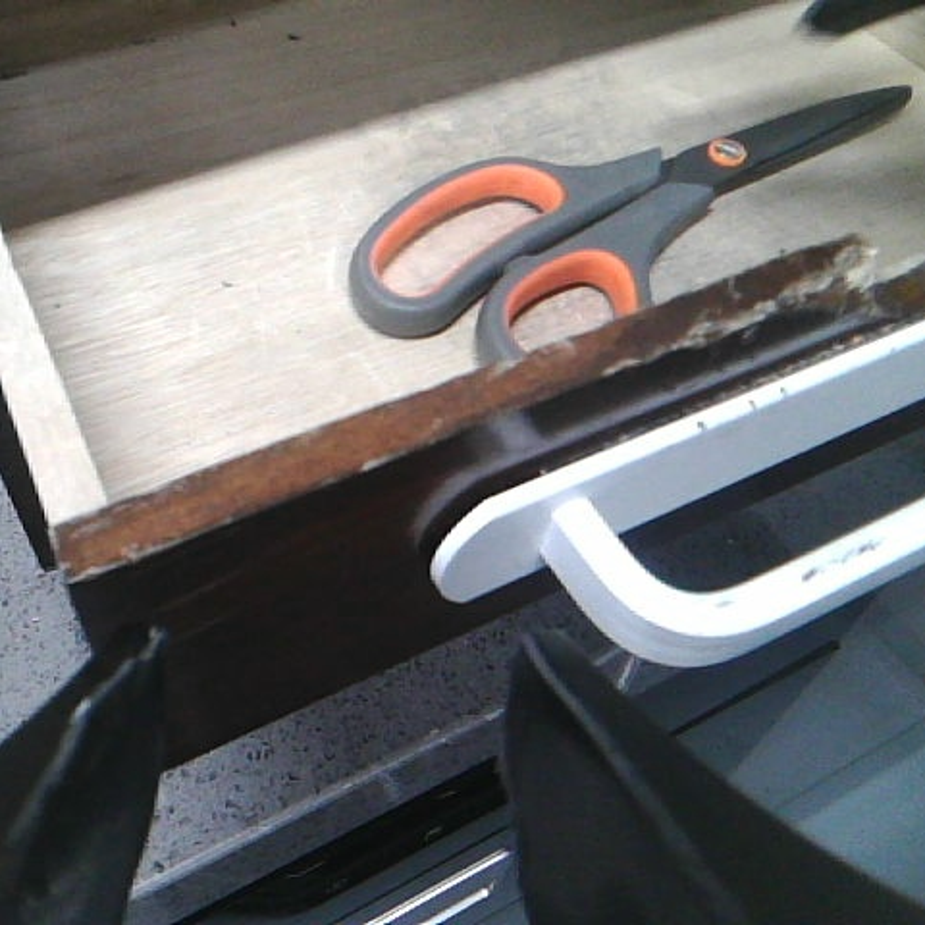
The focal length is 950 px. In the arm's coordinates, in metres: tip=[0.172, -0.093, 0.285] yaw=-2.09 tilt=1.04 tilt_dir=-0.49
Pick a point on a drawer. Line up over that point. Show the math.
Drawer: pixel (301, 523)
Going straight down, the gripper lands at: (338, 859)
Error right in the picture ≈ -0.004 m
Error up in the picture ≈ 0.025 m
Picture right, in the arm's axes = (cos(yaw), sin(yaw)) = (cos(-2.09), sin(-2.09)) = (-0.496, -0.868)
Picture up, in the arm's axes = (-sin(yaw), cos(yaw)) = (0.868, -0.496)
Move = error right · picture right + error up · picture up = -0.004 · (-0.496, -0.868) + 0.025 · (0.868, -0.496) = (0.024, -0.009) m
New position = tip + move = (0.172, -0.093) + (0.024, -0.009) = (0.196, -0.102) m
Length of the move = √(0.024² + (-0.009)²) = 0.026 m
Lined up before the move (within 0.02 m)? 0.026 ≥ 0.02, so no
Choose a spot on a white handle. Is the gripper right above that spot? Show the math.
White handle: pixel (685, 523)
Going straight down, the gripper lands at: (338, 859)
Error right in the picture ≈ 0.068 m
Error up in the picture ≈ 0.056 m
Picture right, in the arm's axes = (cos(yaw), sin(yaw)) = (cos(-2.09), sin(-2.09)) = (-0.496, -0.868)
Picture up, in the arm's axes = (-sin(yaw), cos(yaw)) = (0.868, -0.496)
Move = error right · picture right + error up · picture up = 0.068 · (-0.496, -0.868) + 0.056 · (0.868, -0.496) = (0.015, -0.087) m
New position = tip + move = (0.172, -0.093) + (0.015, -0.087) = (0.187, -0.180) m
Length of the move = √(0.015² + (-0.087)²) = 0.088 m
Lined up (within 0.02 m)? 0.088 ≥ 0.02, so no
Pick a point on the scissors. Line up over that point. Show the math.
Scissors: pixel (588, 220)
Going straight down, the gripper lands at: (338, 859)
Error right in the picture ≈ 0.070 m
Error up in the picture ≈ 0.166 m
Picture right, in the arm's axes = (cos(yaw), sin(yaw)) = (cos(-2.09), sin(-2.09)) = (-0.496, -0.868)
Picture up, in the arm's axes = (-sin(yaw), cos(yaw)) = (0.868, -0.496)
Move = error right · picture right + error up · picture up = 0.070 · (-0.496, -0.868) + 0.166 · (0.868, -0.496) = (0.109, -0.143) m
New position = tip + move = (0.172, -0.093) + (0.109, -0.143) = (0.281, -0.236) m
Length of the move = √(0.109² + (-0.143)²) = 0.180 m
Lined up before the move (within 0.02 m)? 0.180 ≥ 0.02, so no
